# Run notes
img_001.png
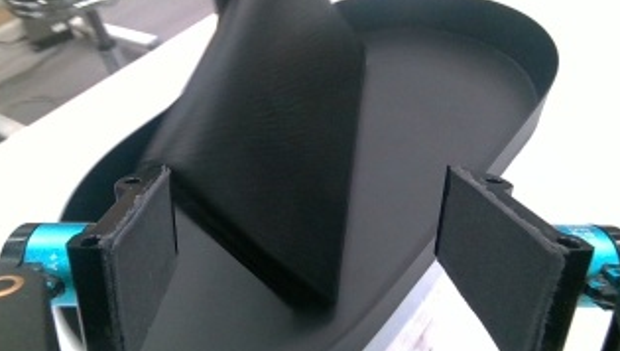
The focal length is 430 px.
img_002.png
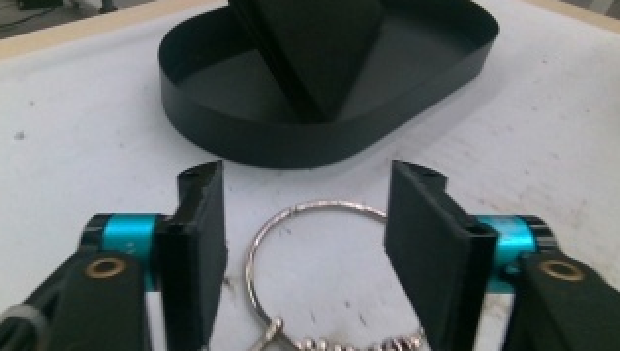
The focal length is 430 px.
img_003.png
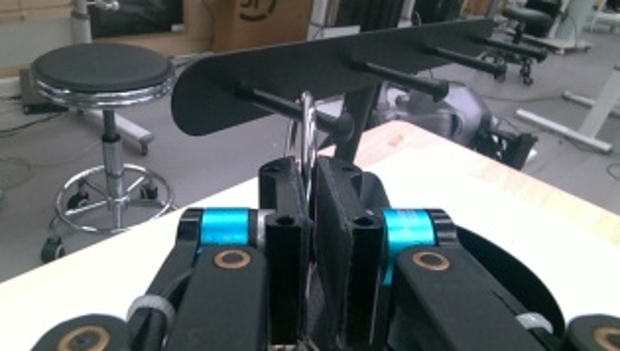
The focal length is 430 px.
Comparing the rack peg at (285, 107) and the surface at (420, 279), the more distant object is the rack peg at (285, 107).
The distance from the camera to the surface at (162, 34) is 2448 mm.
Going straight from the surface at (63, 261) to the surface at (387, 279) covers 318 mm.
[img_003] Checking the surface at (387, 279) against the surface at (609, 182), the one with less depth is the surface at (387, 279).
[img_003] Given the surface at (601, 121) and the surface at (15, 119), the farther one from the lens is the surface at (601, 121).
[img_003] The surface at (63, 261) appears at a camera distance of 317 mm.
